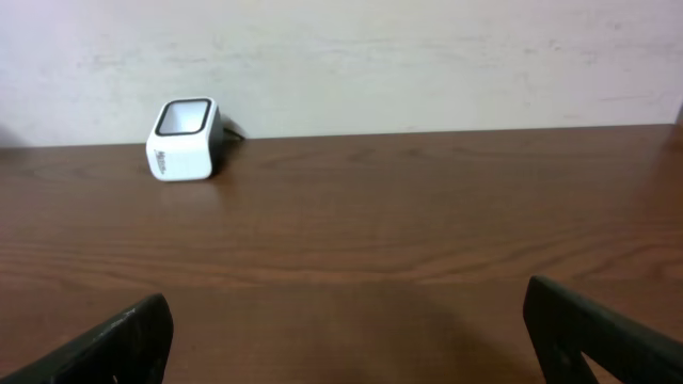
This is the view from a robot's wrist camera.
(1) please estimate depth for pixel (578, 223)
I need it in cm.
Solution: Somewhere near 37 centimetres.
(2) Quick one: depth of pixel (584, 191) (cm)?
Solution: 42 centimetres.
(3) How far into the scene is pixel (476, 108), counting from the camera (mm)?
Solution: Roughly 579 millimetres.
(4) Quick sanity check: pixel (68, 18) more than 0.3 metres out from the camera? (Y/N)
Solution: Y
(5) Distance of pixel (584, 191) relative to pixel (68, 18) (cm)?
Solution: Approximately 77 centimetres.
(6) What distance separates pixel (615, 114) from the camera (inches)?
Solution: Close to 23 inches.
